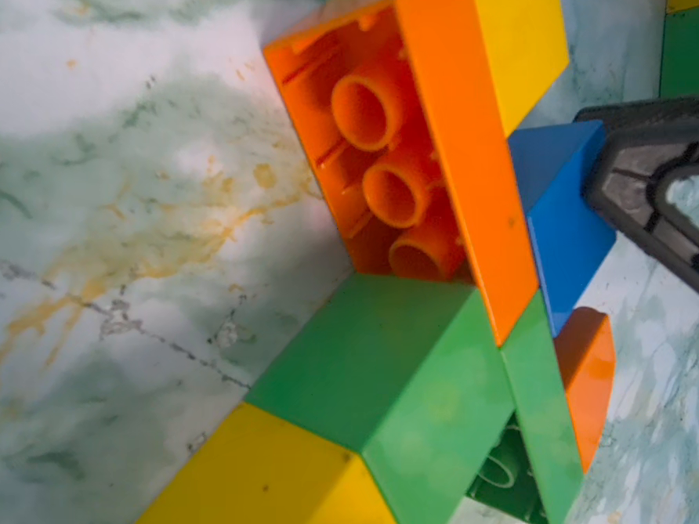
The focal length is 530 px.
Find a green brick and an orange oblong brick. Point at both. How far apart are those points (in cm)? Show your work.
Green brick: pixel (389, 377), depth ≈ 9.2 cm
Orange oblong brick: pixel (582, 345), depth ≈ 13.5 cm
Difference across the image ≈ 5.9 cm
Depth difference = 13.5 - 9.2 = 4.3 cm
Total distance = √(difference across the image² + depth difference²) = √(5.9² + 4.3²) = 7.3 cm
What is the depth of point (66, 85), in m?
0.078
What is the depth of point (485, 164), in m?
0.096
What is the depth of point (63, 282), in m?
0.081
